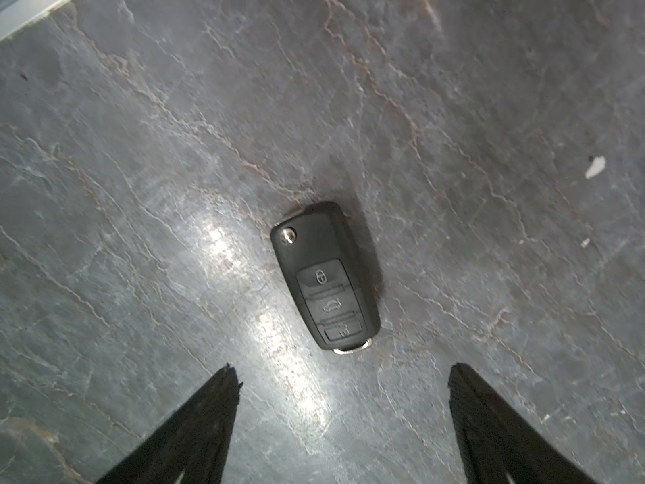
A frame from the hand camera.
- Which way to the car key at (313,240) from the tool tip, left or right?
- Left
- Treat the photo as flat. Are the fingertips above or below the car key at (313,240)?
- Below
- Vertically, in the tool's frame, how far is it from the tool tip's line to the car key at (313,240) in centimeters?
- Up 3.5 centimetres
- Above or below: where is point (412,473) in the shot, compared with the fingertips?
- Below
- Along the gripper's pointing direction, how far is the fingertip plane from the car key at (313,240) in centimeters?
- 3.5 centimetres
